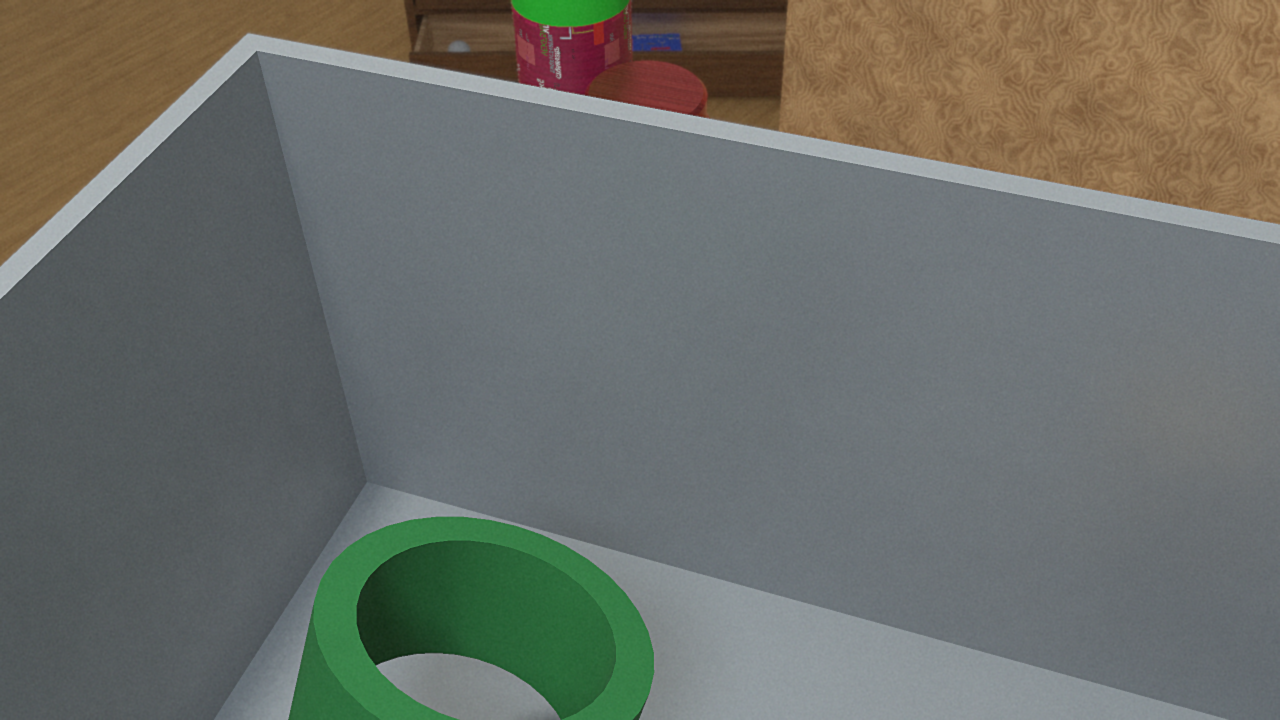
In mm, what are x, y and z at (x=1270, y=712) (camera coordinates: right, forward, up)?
(230, 475, -128)

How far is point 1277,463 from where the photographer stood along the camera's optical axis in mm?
395

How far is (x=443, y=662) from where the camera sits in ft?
1.669

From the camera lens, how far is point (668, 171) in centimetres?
39.8

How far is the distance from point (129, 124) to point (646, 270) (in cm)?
195.4

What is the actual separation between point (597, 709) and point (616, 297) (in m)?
0.145

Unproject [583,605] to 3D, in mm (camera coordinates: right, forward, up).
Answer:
(-17, 402, -76)

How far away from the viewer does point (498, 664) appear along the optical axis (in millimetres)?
430

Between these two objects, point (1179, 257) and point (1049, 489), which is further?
point (1049, 489)

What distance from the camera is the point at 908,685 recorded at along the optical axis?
498 millimetres

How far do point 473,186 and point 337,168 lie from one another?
0.052 metres

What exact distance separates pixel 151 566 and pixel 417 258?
0.137 meters

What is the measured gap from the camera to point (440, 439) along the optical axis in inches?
21.01

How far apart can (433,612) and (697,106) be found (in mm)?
289

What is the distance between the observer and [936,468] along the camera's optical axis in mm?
447

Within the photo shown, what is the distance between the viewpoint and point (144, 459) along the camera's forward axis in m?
0.413

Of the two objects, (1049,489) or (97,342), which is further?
(1049,489)

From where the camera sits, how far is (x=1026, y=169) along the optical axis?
0.881 m

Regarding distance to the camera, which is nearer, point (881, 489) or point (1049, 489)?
point (1049, 489)

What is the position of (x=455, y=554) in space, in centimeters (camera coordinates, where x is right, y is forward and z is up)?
(-5.8, 40.6, -6.1)

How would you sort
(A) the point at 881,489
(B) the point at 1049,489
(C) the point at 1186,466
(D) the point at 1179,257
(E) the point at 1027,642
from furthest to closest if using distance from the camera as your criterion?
1. (E) the point at 1027,642
2. (A) the point at 881,489
3. (B) the point at 1049,489
4. (C) the point at 1186,466
5. (D) the point at 1179,257

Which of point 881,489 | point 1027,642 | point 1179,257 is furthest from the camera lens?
point 1027,642

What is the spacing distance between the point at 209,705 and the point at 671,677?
0.571 ft
